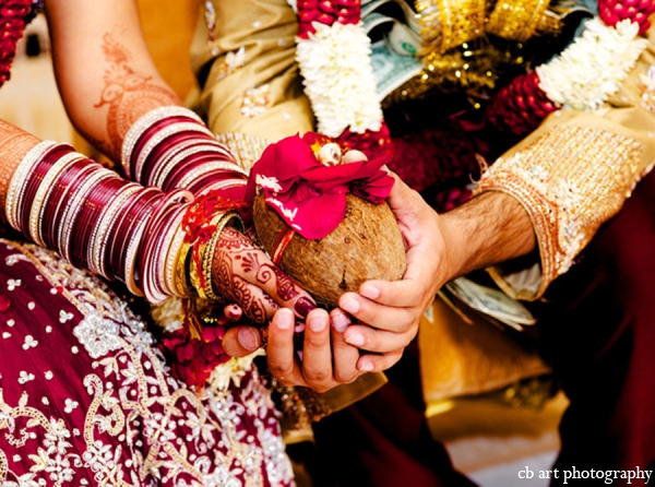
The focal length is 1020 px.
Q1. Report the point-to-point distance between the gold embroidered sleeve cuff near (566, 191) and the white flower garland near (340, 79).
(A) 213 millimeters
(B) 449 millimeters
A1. A

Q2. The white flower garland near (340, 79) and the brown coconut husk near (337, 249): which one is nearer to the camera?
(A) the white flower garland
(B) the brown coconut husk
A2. B

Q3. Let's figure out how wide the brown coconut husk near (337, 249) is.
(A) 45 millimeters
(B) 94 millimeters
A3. B

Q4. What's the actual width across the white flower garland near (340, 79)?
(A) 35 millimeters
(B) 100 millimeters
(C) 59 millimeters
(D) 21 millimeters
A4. C

